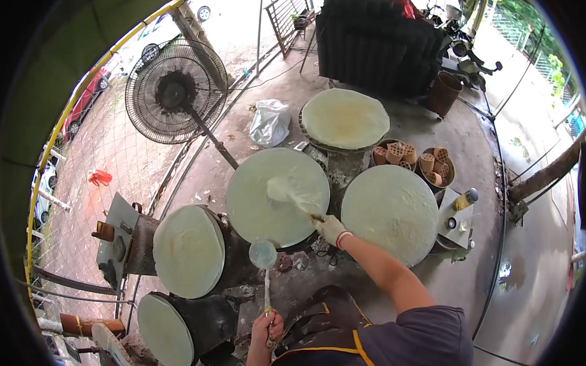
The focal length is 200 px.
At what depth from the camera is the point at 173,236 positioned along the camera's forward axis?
685 millimetres

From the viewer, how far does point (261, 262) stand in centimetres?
59.3

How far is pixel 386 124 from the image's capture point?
74.7 centimetres

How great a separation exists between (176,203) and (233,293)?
3.402 feet

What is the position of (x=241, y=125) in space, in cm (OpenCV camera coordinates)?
(-56.1, -62.5, 202.0)

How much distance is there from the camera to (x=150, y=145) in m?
2.413

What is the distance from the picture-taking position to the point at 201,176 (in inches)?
69.75

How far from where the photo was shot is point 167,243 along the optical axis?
67.8 centimetres

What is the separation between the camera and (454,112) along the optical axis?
1.770m

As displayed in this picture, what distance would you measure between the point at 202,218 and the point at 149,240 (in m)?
0.418

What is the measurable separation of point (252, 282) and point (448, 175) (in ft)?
4.957

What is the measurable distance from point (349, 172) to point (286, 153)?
18.38 inches

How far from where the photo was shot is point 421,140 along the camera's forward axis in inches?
65.39

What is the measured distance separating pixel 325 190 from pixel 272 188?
0.195 metres

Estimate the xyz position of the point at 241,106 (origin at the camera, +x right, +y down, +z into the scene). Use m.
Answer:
(-0.626, -0.924, 2.158)

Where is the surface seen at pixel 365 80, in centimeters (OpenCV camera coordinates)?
(76.0, -108.3, 174.9)

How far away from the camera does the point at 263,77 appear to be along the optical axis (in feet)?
7.529

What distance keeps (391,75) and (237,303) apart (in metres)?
2.334
